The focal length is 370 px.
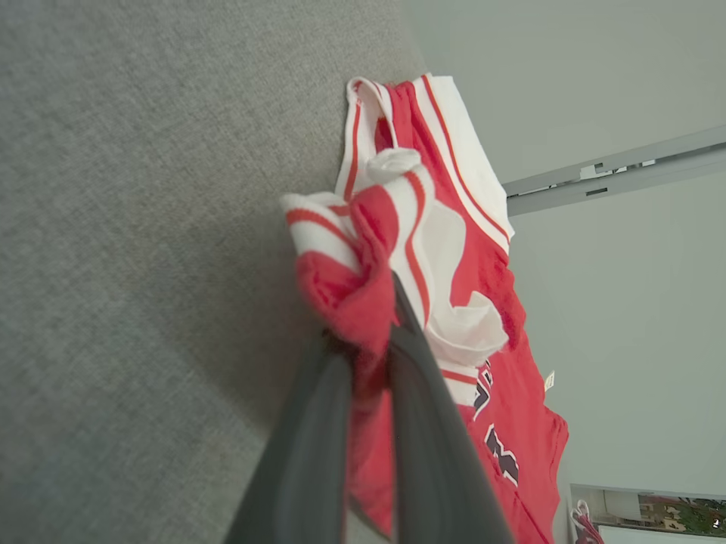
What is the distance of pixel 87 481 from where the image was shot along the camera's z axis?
7.9cm

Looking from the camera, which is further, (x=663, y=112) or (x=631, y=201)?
(x=631, y=201)

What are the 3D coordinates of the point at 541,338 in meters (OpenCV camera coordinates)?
(0.439, 0.164, 0.907)

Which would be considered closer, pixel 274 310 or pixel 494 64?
pixel 274 310

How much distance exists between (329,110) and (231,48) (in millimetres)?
51

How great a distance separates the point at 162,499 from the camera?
9.1cm

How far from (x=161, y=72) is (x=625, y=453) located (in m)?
1.326

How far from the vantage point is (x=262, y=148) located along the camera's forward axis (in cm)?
12.8

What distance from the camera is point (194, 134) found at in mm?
107

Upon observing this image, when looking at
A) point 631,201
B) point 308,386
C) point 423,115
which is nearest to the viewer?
point 308,386

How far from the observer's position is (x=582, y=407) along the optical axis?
981mm

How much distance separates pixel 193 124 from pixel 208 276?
4.6 cm

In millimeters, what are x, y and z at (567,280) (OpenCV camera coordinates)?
(444, 18, 799)

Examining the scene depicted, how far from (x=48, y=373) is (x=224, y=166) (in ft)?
0.234

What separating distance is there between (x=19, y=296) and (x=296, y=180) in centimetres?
9.1

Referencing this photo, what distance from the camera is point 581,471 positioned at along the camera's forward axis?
1119 millimetres

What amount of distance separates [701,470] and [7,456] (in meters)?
1.388

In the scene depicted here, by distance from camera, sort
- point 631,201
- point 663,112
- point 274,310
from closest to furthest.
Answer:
point 274,310 → point 663,112 → point 631,201

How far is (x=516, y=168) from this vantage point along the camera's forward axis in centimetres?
70.3

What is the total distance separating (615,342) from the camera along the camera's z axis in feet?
2.747

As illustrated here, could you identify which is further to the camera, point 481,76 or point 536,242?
point 536,242

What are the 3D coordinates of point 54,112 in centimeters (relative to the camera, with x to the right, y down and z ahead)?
(-7.1, -3.7, 8.0)

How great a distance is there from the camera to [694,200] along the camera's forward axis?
0.626m
